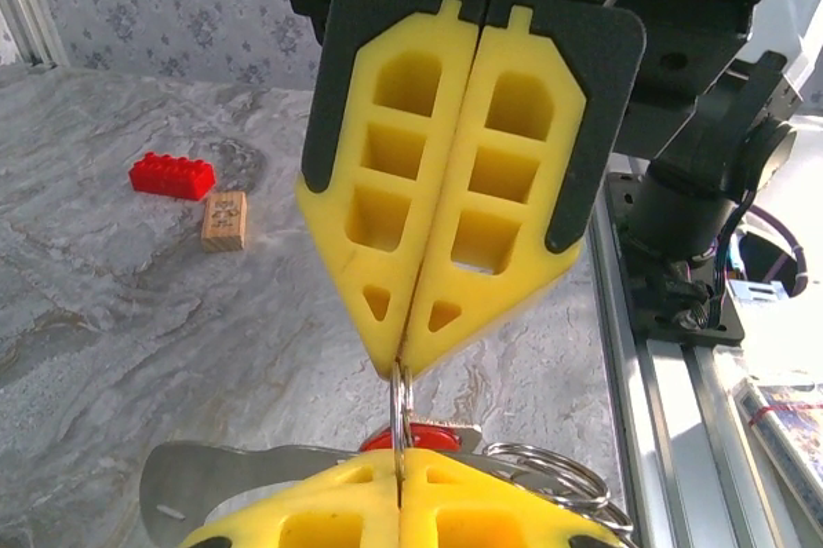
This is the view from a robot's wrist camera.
Q1. If we only count the gripper's forward direction, how far is the red block at pixel (184, 178) from the fingertips?
A1. Approximately 37.4 centimeters

Q2. What's the horizontal offset of the red block at pixel (184, 178) from the tool tip in this view?
A2. 17.7 centimeters left

